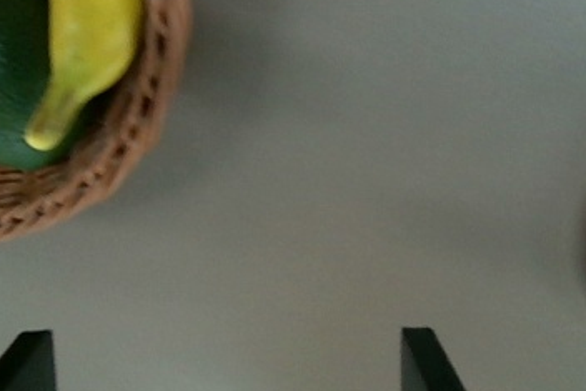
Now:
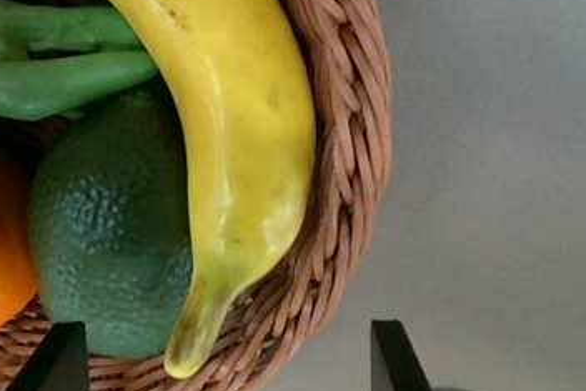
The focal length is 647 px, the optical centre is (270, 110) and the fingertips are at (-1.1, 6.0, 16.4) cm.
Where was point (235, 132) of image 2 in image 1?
out of view
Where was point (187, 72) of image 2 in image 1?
out of view
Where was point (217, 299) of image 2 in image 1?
[65, 97]
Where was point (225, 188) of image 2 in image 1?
[71, 22]
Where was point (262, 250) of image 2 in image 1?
[99, 65]
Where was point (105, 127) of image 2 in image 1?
out of view
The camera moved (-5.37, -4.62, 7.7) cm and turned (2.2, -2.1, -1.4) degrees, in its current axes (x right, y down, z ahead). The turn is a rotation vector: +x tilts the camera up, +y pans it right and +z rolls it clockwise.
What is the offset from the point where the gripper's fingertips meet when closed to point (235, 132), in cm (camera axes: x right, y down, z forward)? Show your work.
Match in image 1: out of view, so can't triangulate
Depth by eye ≈ 17.1 cm
Right of the camera = (x − centre x) × depth ÷ focal length = (235 − 270) × 17.1 ÷ 647 = -0.9 cm
Down from the camera = (y − centre y) × depth ÷ focal length = (132 − 110) × 17.1 ÷ 647 = 0.6 cm
Offset = (right, down, depth) − fingertips = (-0.9, 0.6, 17.1) − (-1.1, 6.0, 16.4) = (0.2, -5.4, 0.7) cm
Between the fingers? no
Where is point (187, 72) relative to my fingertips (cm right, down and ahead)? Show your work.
Match in image 1: out of view, so can't triangulate
Depth by eye ≈ 17.4 cm
Right of the camera = (x − centre x) × depth ÷ focal length = (187 − 270) × 17.4 ÷ 647 = -2.2 cm
Down from the camera = (y − centre y) × depth ÷ focal length = (72 − 110) × 17.4 ÷ 647 = -1.0 cm
Offset = (right, down, depth) − fingertips = (-2.2, -1.0, 17.4) − (-1.1, 6.0, 16.4) = (-1.1, -7.0, 1.0) cm
Between the fingers? no
